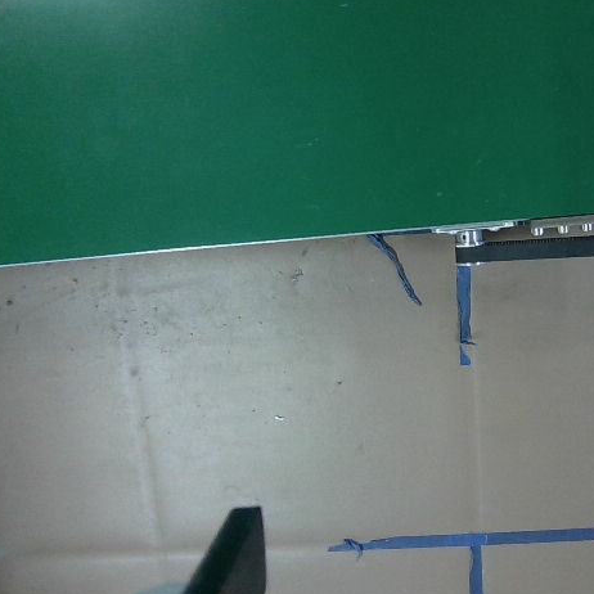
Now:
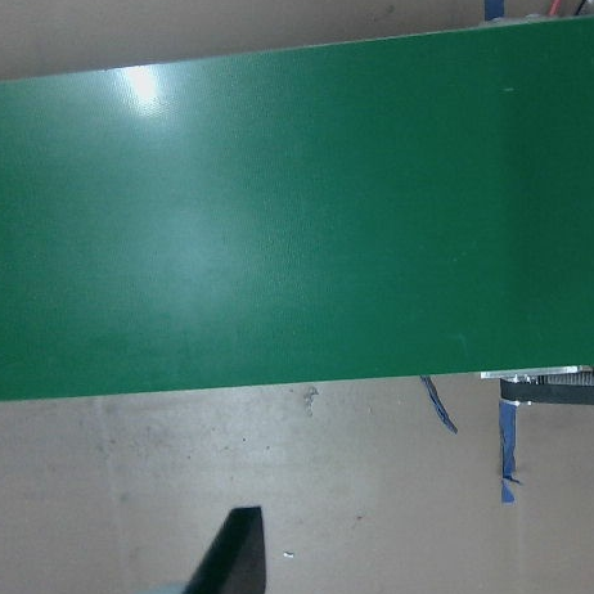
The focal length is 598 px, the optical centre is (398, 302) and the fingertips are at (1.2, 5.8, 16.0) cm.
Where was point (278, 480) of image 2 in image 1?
[269, 351]
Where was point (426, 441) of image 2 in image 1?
[395, 314]
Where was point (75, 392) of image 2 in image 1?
[89, 253]
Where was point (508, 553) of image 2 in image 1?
[466, 410]
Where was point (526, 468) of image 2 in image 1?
[480, 335]
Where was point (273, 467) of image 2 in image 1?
[265, 340]
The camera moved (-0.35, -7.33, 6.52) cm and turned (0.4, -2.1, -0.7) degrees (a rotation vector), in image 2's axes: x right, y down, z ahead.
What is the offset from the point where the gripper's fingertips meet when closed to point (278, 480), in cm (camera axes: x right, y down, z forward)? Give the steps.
Same point in image 1: (269, 351)
Lens distortion: small
Without the rotation = (269, 351) rotated by (-0.4, 2.1, 0.7) degrees = (291, 353)
Shift in y = 353 - 480 = -127 px
Pixels from centre = 353 - 302 = 51 px
Depth = (focal length · move down - pixels from centre · move ahead) / shift = (598 · (-7.33) - 51 · 6.52) / (-127) = (-4383.34 - 332.52) / (-127) = -4715.86 / (-127) = 37.1 cm
Right of the camera = (x - centre x) · depth / focal length = (278 - 398) · 37.1 / 598 = -7.4 cm
Down from the camera = (y - centre y) · depth / focal length = (480 - 302) · 37.1 / 598 = 11.0 cm
From the fingertips = (right, down, depth) - fingertips = (-7.4, 11.0, 37.1) - (1.2, 5.8, 16.0) = (-8.6, 5.2, 21.1) cm
Would closing now pinch that exact spot? no
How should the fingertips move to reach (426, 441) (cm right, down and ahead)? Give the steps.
Same point in image 1: (395, 314)
Lens distortion: small
Without the rotation = (395, 314) rotated by (-0.4, 2.1, 0.7) degrees = (417, 318)
Shift in y = 318 - 441 = -123 px
Pixels from centre = 318 - 302 = 16 px
Depth = (focal length · move down - pixels from centre · move ahead) / shift = (598 · (-7.33) - 16 · 6.52) / (-123) = (-4383.34 - 104.32) / (-123) = -4487.66 / (-123) = 36.5 cm
Right of the camera = (x - centre x) · depth / focal length = (426 - 398) · 36.5 / 598 = 1.7 cm
Down from the camera = (y - centre y) · depth / focal length = (441 - 302) · 36.5 / 598 = 8.5 cm
From the fingertips = (right, down, depth) - fingertips = (1.7, 8.5, 36.5) - (1.2, 5.8, 16.0) = (0.5, 2.7, 20.5) cm
Would closing now pinch that exact spot? no
